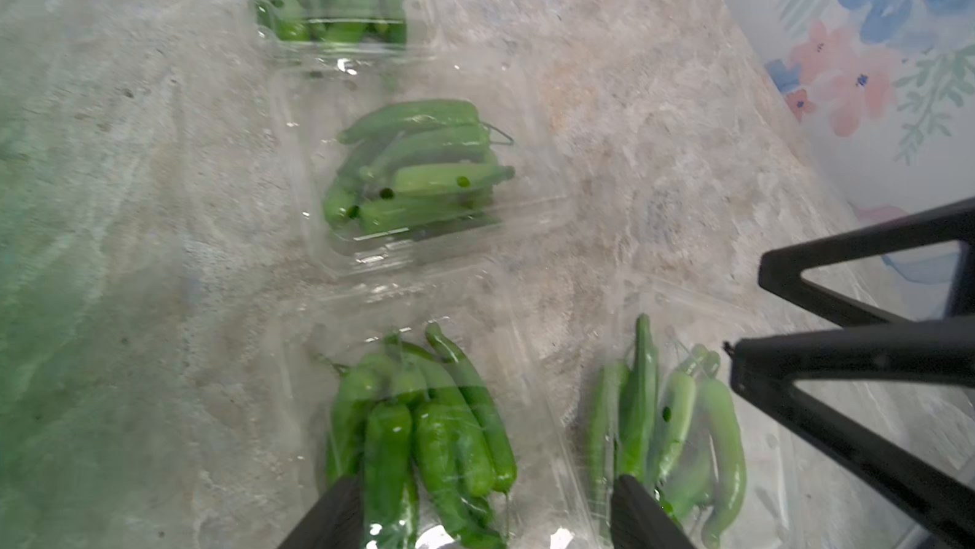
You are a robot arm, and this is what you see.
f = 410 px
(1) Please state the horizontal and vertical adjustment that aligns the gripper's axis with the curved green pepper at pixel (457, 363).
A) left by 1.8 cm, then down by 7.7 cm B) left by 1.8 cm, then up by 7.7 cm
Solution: A
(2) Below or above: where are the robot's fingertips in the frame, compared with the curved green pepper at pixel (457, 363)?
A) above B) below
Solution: B
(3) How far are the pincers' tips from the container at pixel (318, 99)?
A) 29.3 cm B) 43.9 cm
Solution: A
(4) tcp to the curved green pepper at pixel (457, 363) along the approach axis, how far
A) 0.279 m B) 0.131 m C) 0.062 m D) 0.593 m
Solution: B
